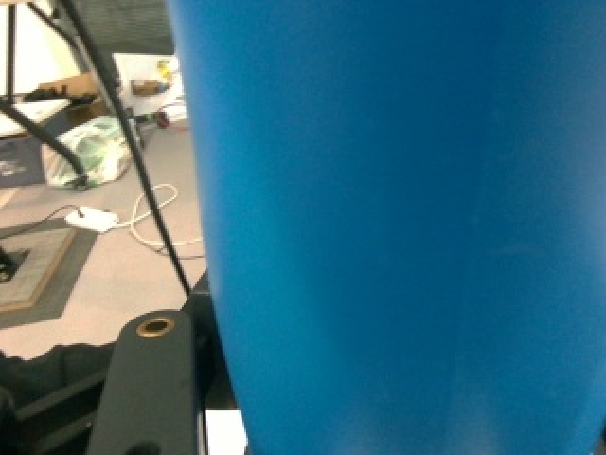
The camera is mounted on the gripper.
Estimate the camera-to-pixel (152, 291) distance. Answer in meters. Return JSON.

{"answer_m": 1.33}

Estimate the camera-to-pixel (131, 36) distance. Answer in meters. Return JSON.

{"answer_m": 3.40}

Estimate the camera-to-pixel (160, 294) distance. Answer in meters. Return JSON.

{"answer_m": 1.31}

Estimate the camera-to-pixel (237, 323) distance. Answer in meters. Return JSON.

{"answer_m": 0.06}

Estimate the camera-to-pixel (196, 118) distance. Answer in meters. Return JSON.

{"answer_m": 0.05}

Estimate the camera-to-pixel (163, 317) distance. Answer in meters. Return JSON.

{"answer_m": 0.08}

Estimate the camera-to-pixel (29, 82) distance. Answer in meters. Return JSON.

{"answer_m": 2.60}

